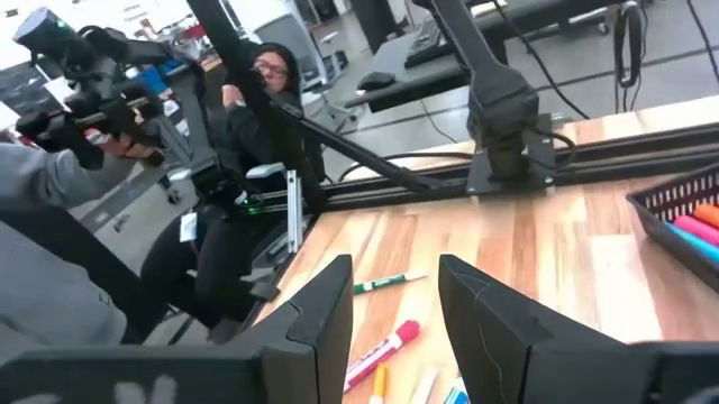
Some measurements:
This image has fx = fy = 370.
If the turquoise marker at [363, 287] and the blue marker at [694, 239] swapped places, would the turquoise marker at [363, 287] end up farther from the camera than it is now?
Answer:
No.
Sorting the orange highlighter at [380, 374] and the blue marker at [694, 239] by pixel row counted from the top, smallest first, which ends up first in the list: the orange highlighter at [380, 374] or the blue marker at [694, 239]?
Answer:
The blue marker.
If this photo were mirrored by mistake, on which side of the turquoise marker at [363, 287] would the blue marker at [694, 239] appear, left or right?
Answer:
Left.
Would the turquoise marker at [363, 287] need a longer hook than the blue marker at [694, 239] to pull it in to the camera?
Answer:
Yes.
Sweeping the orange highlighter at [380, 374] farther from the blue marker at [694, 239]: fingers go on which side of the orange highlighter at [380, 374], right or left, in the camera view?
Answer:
Right.
